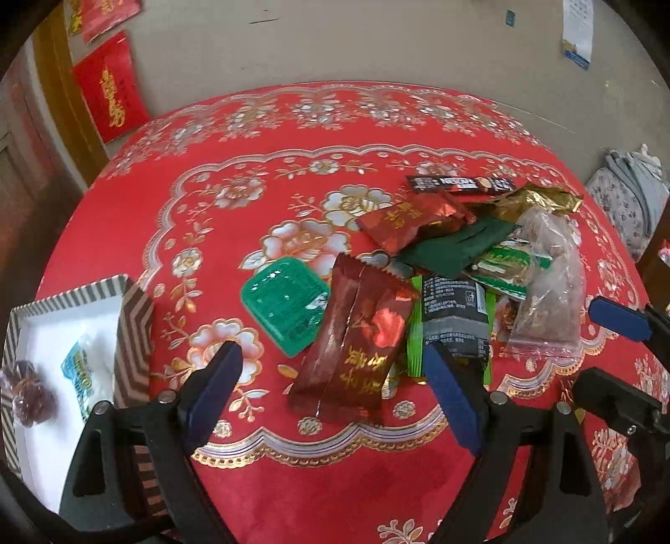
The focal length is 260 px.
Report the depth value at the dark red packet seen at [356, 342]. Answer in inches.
4.5in
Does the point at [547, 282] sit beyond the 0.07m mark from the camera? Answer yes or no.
yes
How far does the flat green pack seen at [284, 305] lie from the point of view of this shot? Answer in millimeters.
138mm
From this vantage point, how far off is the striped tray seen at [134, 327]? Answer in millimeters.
119mm
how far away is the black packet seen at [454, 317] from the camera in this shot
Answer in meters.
0.119m
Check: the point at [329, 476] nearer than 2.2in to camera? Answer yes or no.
no
